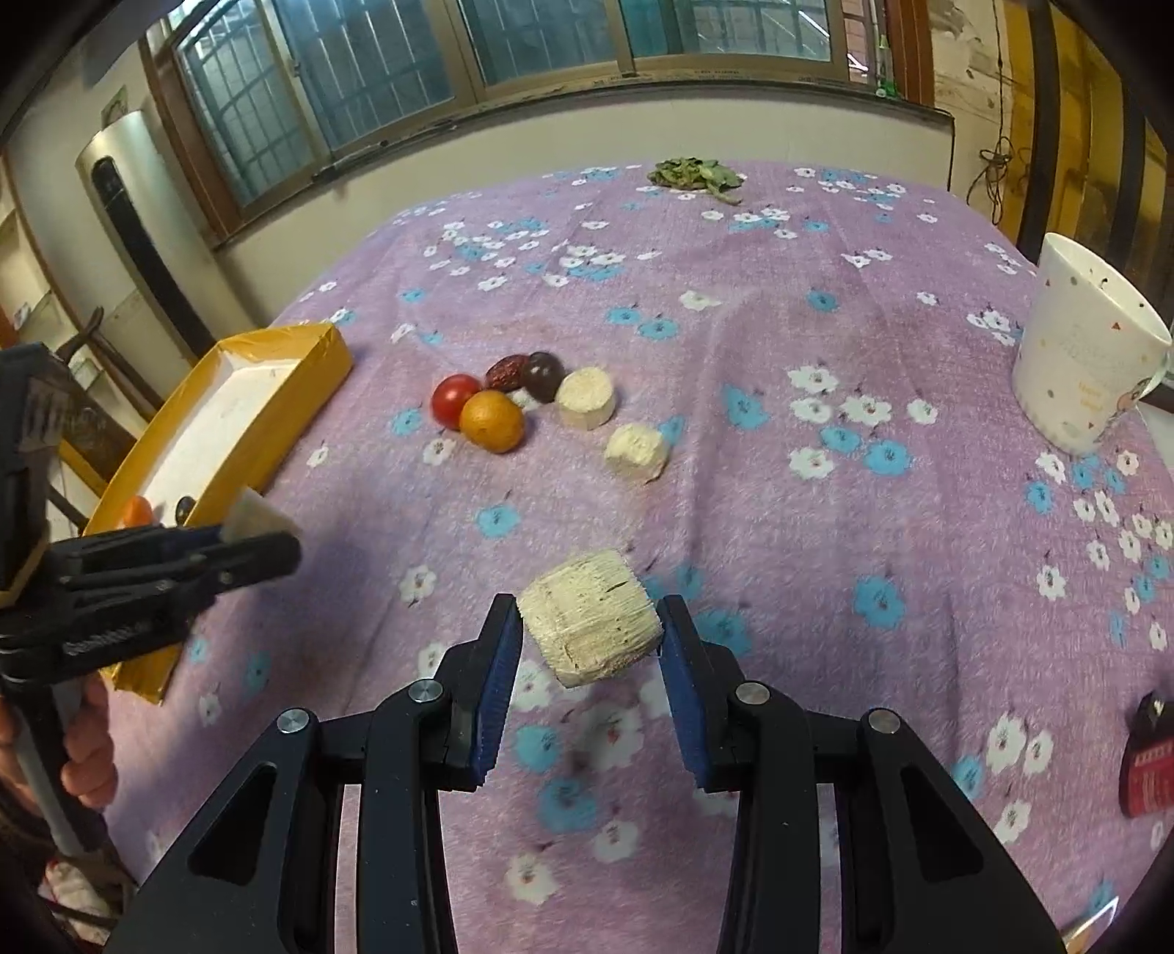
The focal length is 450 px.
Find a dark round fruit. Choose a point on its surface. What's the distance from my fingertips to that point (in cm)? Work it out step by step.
Where the fingertips would meet: at (587, 614), depth ~ 12.9 cm
Dark round fruit: at (544, 372), depth ~ 22.5 cm
Ahead = object depth - fingertip depth = 22.5 - 12.9 = 9.6 cm
Right of the fingertips ~ -2.1 cm
Down from the fingertips ~ -9.6 cm
Total distance = sqrt(ahead**2 + right**2 + down**2) = sqrt(9.6**2 + (-2.1)**2 + (-9.6)**2) = 13.7 cm
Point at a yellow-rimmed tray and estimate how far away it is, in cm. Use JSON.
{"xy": [221, 435], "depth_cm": 31.0}
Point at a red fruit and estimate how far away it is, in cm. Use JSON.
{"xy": [450, 395], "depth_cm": 22.1}
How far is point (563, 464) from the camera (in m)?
0.210
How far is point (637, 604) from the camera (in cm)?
10.4
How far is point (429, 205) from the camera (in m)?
0.583
